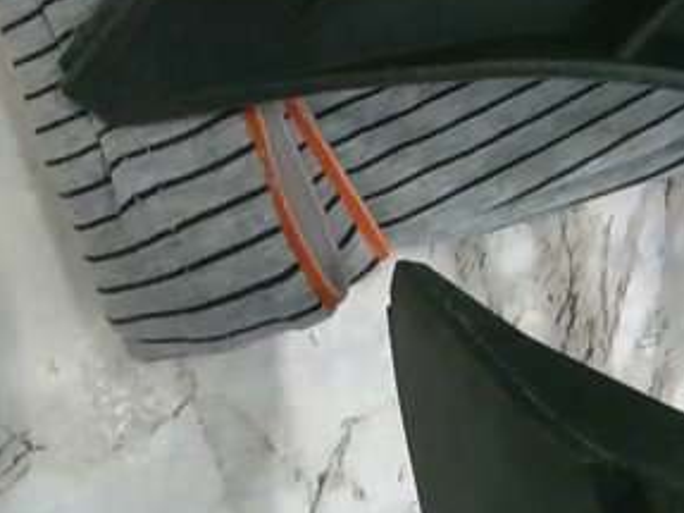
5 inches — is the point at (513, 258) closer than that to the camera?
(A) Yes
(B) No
(B)
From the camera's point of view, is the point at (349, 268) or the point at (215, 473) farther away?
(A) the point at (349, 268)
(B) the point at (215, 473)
(B)
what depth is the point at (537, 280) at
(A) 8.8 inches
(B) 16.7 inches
(A)
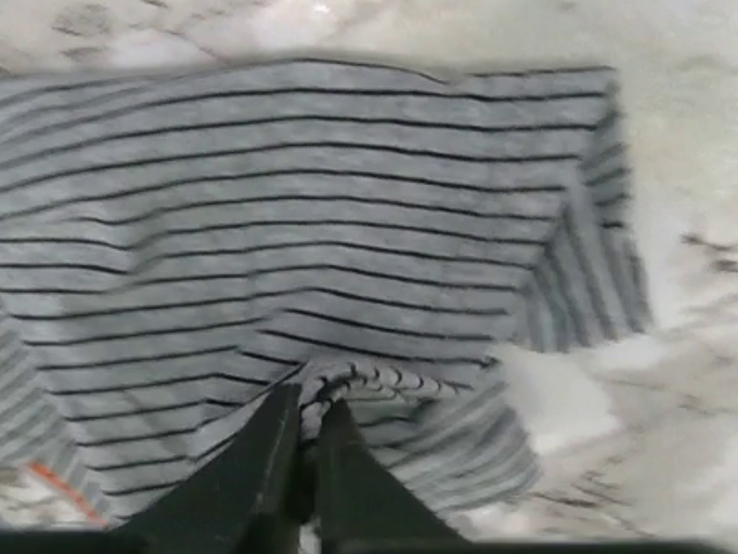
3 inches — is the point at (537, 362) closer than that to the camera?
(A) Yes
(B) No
(B)
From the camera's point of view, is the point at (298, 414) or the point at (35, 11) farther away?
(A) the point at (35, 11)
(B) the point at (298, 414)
(A)
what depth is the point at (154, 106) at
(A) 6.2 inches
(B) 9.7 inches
(A)
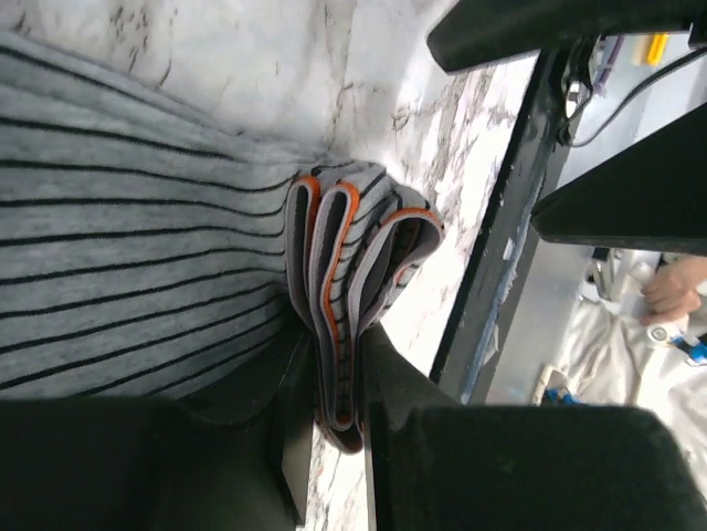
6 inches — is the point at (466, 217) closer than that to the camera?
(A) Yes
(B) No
(B)
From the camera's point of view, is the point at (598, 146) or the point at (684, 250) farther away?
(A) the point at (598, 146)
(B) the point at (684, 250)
(A)
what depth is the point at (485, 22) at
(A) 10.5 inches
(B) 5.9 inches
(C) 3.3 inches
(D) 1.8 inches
(C)
